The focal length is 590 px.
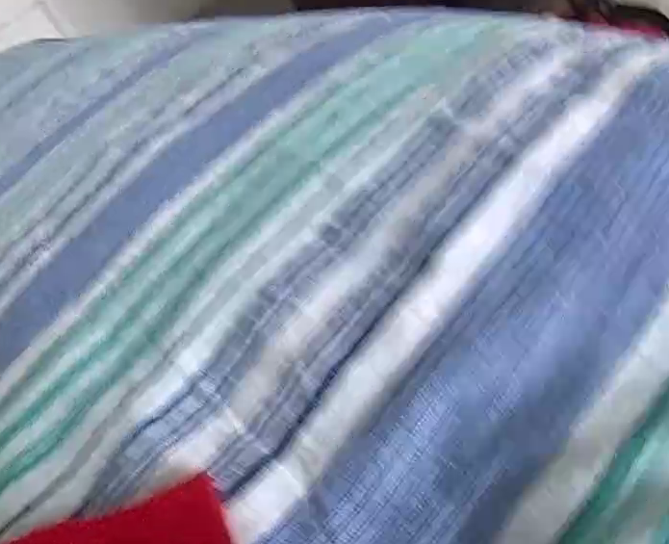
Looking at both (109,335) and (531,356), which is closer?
(531,356)

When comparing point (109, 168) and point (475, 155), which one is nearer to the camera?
point (475, 155)

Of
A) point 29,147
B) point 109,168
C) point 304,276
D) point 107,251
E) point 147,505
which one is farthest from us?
point 29,147

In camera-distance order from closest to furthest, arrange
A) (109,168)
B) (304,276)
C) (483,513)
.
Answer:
1. (483,513)
2. (304,276)
3. (109,168)

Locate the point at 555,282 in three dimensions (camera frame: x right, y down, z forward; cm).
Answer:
(5.6, 0.0, 14.5)

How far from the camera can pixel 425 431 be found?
132 mm

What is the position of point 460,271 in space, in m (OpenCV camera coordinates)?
(0.034, -0.001, 0.157)

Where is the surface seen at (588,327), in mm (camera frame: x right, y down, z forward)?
(61, 11, 134)

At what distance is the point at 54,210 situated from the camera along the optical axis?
277 millimetres

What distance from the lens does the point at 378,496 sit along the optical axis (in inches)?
4.99

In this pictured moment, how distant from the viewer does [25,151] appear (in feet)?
1.199

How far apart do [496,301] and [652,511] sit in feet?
0.214

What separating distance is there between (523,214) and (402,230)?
1.39 inches

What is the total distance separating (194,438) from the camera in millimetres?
154

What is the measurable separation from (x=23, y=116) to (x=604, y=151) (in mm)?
434

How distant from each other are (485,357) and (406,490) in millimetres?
37

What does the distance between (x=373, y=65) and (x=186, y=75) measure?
0.422 ft

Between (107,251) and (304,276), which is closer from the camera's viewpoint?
(304,276)

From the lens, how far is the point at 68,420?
0.574 ft

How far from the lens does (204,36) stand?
0.365 m

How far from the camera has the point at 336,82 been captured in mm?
247

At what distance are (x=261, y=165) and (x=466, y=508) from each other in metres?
0.152

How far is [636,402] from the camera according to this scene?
11.7 cm
